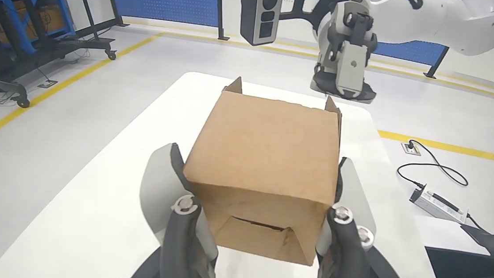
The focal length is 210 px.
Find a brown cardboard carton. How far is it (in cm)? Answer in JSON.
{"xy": [269, 149], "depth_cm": 11.5}
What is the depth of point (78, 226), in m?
0.283
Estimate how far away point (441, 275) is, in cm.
59.6
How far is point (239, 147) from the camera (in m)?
0.114
